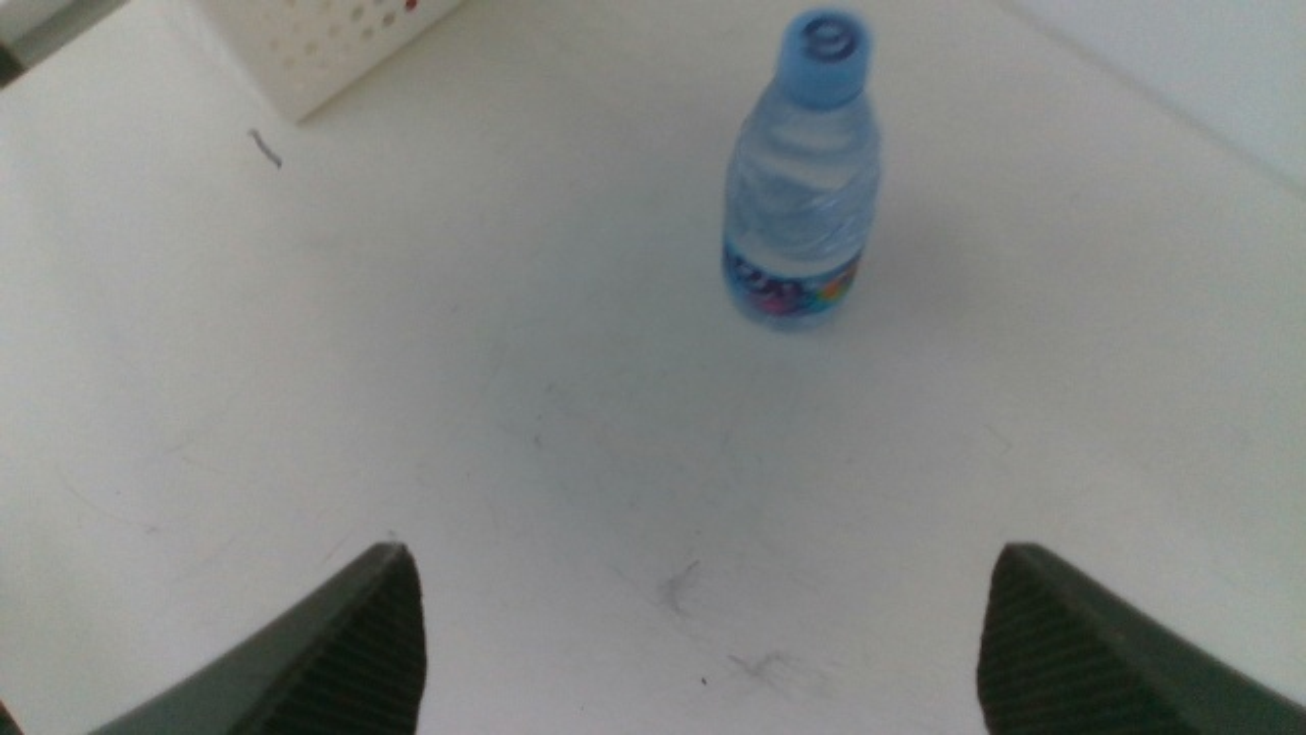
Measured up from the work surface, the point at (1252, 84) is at 33 mm.
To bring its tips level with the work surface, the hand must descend 287 mm.
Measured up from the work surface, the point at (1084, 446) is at 0 mm.
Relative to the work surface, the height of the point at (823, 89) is 161 mm.
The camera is 409 mm above the work surface.
